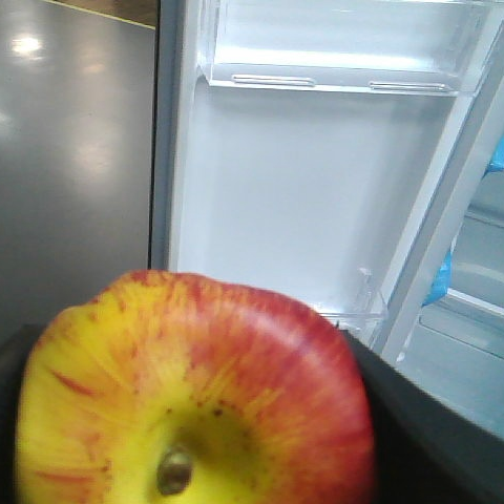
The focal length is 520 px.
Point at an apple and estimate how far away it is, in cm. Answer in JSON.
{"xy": [200, 390], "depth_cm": 8.9}
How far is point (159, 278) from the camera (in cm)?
9.9
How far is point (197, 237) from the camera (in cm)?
68.9
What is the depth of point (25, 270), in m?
1.906
